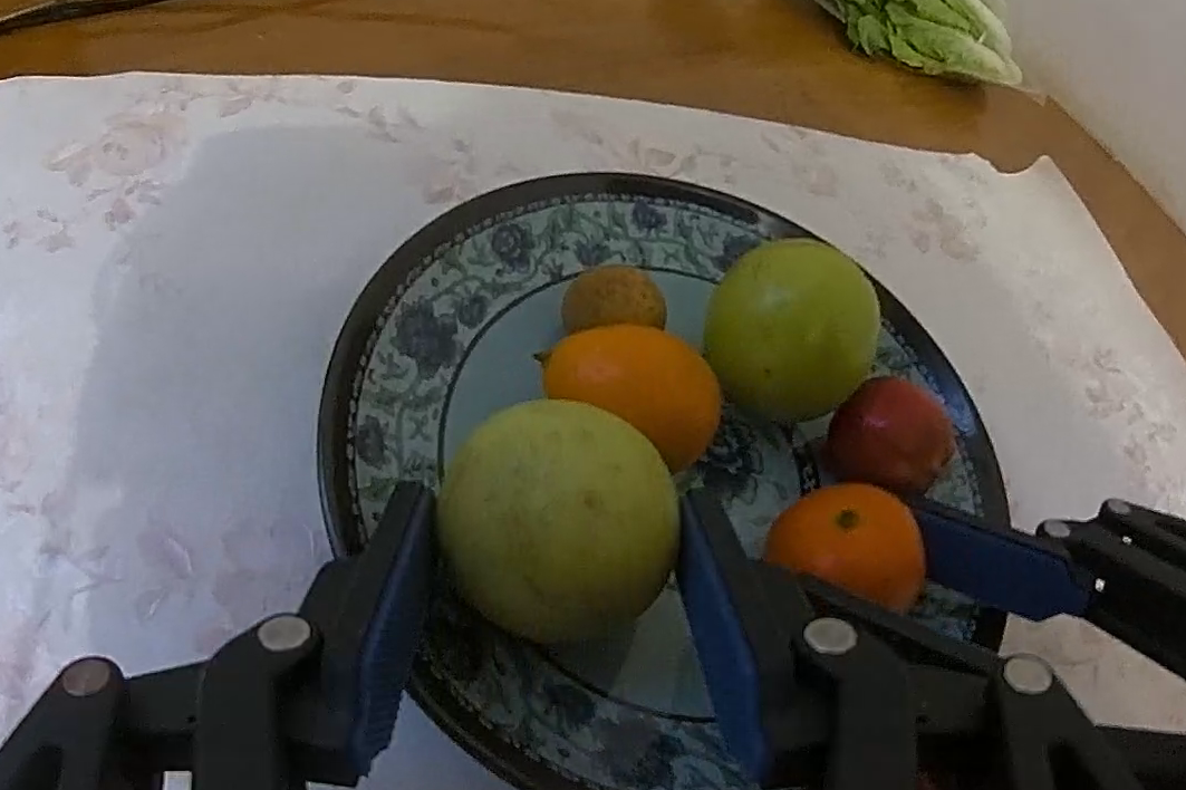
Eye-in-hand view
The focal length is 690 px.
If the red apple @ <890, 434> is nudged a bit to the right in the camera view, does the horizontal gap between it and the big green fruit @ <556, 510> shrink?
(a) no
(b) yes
a
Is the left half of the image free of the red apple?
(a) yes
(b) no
a
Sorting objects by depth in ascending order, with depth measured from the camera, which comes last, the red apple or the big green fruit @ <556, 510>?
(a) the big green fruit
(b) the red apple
b
